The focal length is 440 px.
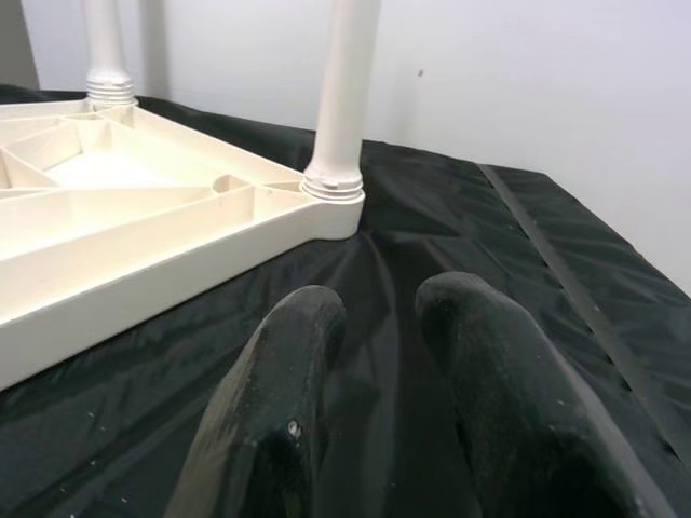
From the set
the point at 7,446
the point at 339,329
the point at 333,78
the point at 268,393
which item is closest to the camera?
the point at 268,393

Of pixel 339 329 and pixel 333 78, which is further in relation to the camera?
pixel 333 78

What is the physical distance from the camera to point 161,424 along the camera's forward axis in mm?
181

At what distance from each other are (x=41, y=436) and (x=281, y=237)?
0.598 feet

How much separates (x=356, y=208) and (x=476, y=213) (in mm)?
168

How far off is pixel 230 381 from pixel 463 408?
39mm

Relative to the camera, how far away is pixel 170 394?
0.643 ft

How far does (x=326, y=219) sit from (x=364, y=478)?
8.31 inches

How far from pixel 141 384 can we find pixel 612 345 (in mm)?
296

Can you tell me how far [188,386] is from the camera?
0.201 m

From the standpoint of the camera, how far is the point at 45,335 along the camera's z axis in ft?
0.634

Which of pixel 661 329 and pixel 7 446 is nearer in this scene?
pixel 7 446

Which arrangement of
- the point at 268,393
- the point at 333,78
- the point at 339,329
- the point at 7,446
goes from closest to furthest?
the point at 268,393 → the point at 339,329 → the point at 7,446 → the point at 333,78

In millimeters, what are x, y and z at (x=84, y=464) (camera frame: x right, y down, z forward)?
(-98, 80, 161)

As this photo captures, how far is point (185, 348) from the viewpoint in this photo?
223 millimetres

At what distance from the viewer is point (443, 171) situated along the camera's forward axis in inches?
22.45

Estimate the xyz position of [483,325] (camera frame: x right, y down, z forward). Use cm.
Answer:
(2.3, 1.2, 7.3)

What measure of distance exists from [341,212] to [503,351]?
29.0 centimetres

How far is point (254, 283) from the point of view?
285 mm

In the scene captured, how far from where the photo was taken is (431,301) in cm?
9.3

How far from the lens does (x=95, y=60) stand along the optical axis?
51.5 cm

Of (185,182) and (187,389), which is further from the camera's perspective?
(185,182)

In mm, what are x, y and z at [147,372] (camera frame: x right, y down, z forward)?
(-94, 57, 205)
